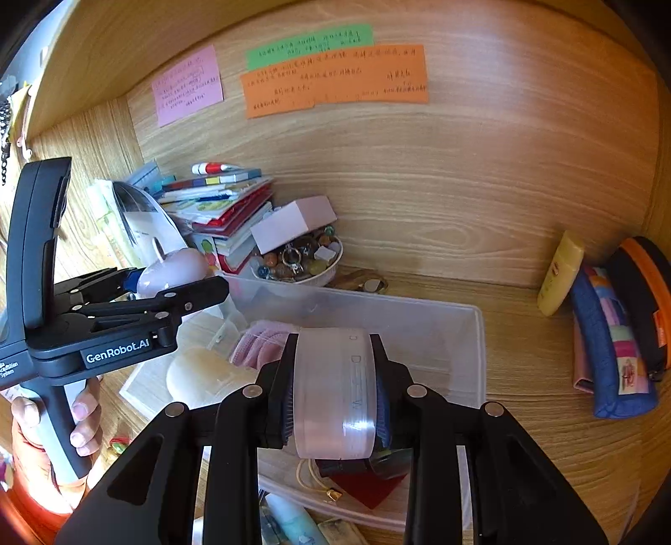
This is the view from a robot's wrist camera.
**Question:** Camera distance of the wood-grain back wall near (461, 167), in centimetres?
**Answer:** about 22.5 cm

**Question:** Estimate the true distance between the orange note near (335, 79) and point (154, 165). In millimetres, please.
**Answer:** about 340 mm

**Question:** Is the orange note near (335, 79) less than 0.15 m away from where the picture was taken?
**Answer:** no

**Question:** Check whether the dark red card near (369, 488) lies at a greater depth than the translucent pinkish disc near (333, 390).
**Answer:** yes

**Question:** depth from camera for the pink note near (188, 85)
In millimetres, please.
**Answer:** about 239 mm

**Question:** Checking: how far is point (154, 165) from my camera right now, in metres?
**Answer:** about 0.341 m

